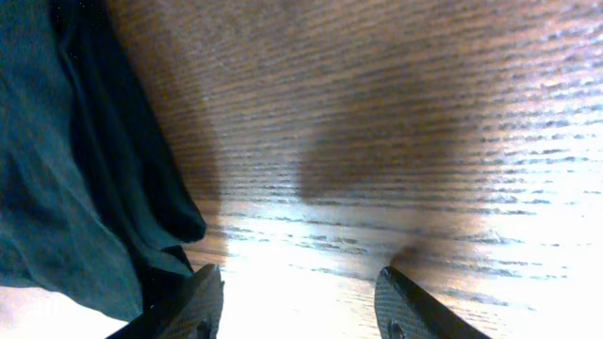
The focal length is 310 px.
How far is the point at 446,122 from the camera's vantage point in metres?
0.073

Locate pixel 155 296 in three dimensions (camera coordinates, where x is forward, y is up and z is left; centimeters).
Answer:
(14.1, -6.0, 6.6)

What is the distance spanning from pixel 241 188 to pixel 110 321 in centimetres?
19.4

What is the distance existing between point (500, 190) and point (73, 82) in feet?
0.457

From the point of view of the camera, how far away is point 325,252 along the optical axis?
0.106m

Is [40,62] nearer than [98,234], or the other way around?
[40,62]

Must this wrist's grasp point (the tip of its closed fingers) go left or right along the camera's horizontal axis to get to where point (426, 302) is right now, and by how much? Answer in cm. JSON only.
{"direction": "right", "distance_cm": 2.9}

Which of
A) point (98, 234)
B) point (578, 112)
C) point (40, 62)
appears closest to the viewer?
point (578, 112)

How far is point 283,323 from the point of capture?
131mm

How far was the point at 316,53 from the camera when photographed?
0.268ft

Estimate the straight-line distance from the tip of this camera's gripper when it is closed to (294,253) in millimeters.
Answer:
18

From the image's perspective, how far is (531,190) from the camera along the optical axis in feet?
0.230

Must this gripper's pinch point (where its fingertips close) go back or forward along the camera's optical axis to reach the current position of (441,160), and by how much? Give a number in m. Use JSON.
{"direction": "back", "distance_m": 0.018}

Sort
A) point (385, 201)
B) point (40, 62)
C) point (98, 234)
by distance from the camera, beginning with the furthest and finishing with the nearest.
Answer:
point (98, 234)
point (40, 62)
point (385, 201)

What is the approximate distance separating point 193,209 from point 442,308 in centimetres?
9.7

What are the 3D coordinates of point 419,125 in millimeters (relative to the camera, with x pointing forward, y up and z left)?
(76, 11, -30)

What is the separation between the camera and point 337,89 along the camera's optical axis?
83 millimetres

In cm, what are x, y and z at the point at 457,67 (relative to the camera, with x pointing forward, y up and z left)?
(6.8, 2.3, -3.6)

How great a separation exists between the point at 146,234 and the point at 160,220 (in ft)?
0.033

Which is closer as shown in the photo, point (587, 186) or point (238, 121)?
point (587, 186)

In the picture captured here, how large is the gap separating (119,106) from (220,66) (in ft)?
0.155

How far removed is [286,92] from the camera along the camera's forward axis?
90mm

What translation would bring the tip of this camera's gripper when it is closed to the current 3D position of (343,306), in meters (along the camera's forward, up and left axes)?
(0.017, -0.016, -0.017)

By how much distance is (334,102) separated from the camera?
3.31 inches

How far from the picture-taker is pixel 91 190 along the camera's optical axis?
4.62 inches

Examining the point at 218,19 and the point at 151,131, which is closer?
the point at 218,19
